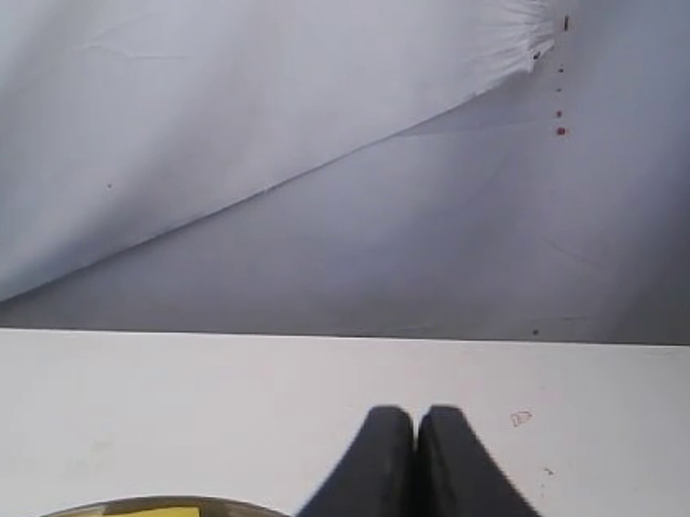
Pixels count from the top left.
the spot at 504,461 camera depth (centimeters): 53
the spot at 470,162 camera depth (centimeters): 87
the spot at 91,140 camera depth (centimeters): 89
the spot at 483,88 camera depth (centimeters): 83
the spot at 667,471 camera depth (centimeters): 52
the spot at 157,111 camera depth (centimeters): 87
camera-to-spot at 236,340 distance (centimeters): 73
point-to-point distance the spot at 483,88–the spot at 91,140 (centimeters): 42
